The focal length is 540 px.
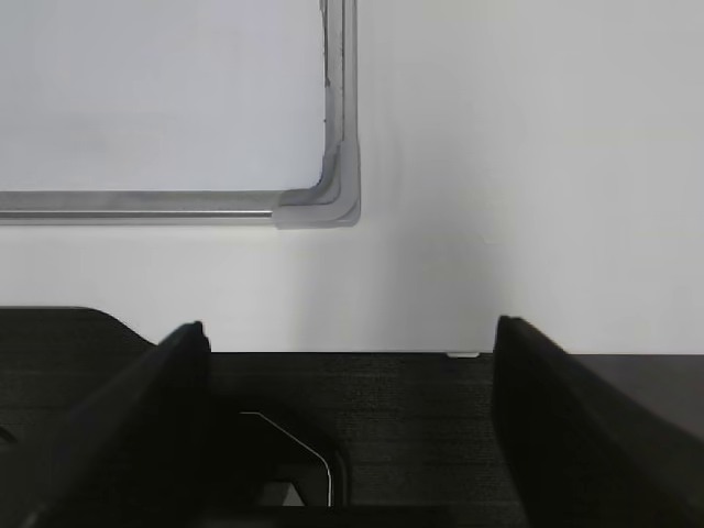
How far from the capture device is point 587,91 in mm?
318

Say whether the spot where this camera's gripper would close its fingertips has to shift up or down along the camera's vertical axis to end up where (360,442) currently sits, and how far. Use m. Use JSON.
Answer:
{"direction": "down", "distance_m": 0.344}

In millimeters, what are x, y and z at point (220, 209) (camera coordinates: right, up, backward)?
(-74, 19, -300)

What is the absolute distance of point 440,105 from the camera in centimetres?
32.0

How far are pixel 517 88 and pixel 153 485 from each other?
0.30 m

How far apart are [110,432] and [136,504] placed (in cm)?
1.4

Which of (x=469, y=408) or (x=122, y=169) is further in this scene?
(x=469, y=408)

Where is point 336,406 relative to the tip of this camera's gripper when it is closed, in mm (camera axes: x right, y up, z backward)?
(-34, -281, -897)

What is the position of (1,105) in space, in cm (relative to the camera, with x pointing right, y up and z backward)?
(-21.0, 8.3, -32.3)

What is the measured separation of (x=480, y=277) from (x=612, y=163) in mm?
101

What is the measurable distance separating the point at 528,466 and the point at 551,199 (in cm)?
22.8

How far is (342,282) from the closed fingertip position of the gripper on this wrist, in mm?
179

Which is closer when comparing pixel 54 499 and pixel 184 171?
pixel 54 499

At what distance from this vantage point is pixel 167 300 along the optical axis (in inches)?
11.89

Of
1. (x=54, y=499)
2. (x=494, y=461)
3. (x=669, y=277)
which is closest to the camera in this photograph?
(x=54, y=499)

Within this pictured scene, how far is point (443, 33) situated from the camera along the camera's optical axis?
329 millimetres

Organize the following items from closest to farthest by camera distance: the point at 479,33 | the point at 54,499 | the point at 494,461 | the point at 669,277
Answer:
1. the point at 54,499
2. the point at 669,277
3. the point at 479,33
4. the point at 494,461

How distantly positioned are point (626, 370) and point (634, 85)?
0.16 metres

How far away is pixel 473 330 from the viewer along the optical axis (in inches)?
11.51

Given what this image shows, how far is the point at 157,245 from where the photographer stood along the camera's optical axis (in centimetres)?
30.8

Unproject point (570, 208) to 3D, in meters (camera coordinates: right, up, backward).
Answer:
(0.121, 0.020, -0.305)

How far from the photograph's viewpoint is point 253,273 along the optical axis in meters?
0.30

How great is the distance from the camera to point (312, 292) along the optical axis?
0.984ft

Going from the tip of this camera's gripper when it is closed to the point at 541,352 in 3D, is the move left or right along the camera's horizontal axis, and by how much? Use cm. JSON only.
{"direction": "right", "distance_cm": 3.6}

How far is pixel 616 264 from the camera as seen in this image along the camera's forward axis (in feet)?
0.98

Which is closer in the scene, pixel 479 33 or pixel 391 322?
pixel 391 322
